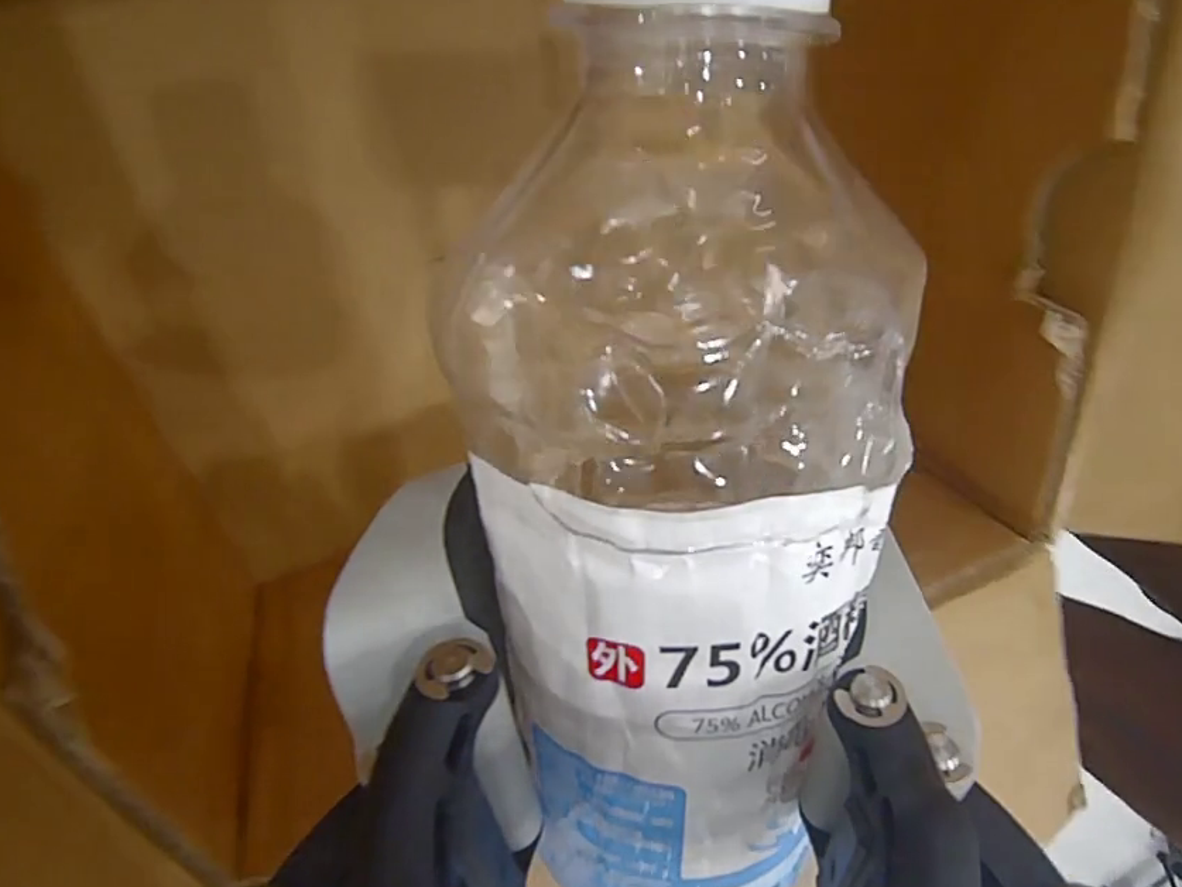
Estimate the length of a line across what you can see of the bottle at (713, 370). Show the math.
True size ≈ 5.9 cm
Endpoints: (435, 347), (903, 386)
Size in the image = sqrt((903 - 435)^2 + (386 - 347)^2) = 470 px
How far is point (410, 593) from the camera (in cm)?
10.4
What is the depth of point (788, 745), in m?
0.10
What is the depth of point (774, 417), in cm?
7.8
